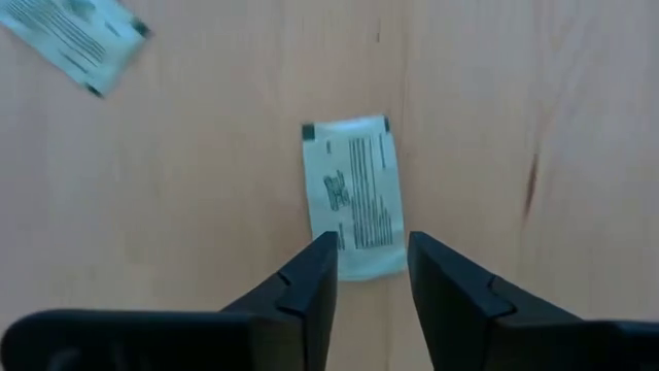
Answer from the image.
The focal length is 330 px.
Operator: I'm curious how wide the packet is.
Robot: about 3.6 centimetres
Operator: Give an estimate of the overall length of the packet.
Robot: about 6.1 centimetres
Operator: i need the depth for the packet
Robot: about 12.7 centimetres
